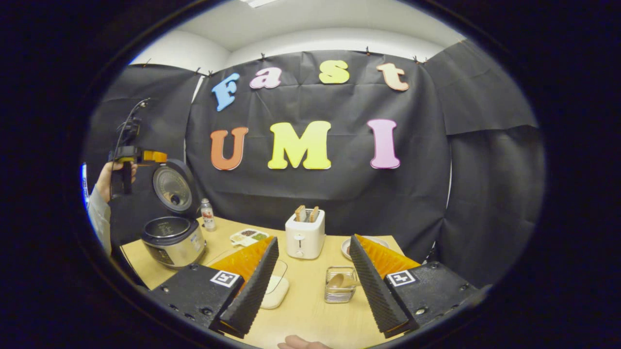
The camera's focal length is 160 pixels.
Where along the depth axis is the spot at pixel [434, 202], counting from the camera?
A) 435 mm
B) 1125 mm
C) 699 mm
D) 1810 mm
=> C) 699 mm
How far back from the lens is the spot at pixel [245, 204]?
A) 1682 mm
B) 875 mm
=> B) 875 mm
Of the spot at pixel [416, 174] and the spot at pixel [202, 131], which lies nearer to the camera?
A) the spot at pixel [416, 174]
B) the spot at pixel [202, 131]
=> A) the spot at pixel [416, 174]
How distant is the spot at pixel [434, 202] from the spot at pixel [270, 113]?
A) 1161 mm
B) 3717 mm
C) 2077 mm
D) 6651 mm
=> A) 1161 mm
